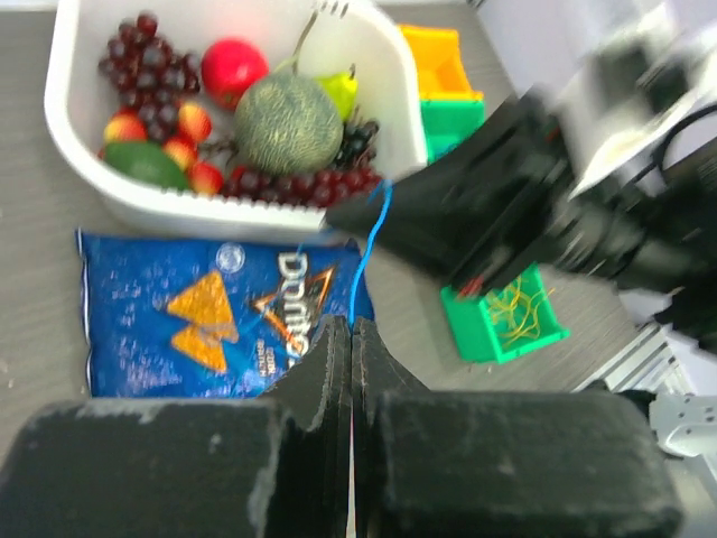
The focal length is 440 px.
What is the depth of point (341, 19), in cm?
50.3
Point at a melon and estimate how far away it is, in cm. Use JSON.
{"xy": [287, 120], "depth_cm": 44.6}
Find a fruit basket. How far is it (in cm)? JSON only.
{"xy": [360, 34], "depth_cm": 51.6}
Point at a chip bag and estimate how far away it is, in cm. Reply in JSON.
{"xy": [191, 318], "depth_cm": 43.7}
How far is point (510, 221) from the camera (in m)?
0.215
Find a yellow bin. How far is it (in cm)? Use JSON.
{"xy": [434, 45], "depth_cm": 67.2}
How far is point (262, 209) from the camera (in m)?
0.372
